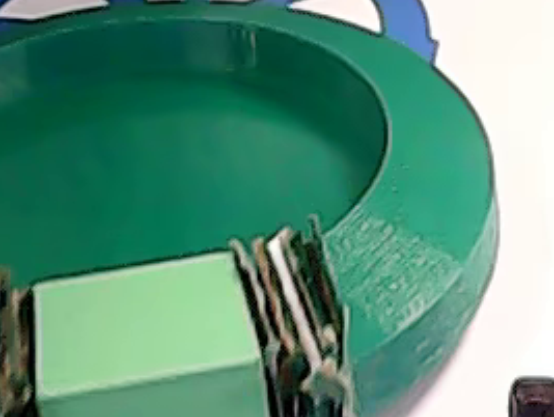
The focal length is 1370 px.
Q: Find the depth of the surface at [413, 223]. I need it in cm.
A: 20.9
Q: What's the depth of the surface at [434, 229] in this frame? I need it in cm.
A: 20.7
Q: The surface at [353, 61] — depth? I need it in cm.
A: 24.9
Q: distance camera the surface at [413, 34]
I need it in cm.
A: 29.2
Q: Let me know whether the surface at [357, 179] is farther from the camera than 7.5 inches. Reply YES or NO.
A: YES
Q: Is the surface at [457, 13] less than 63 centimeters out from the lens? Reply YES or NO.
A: YES
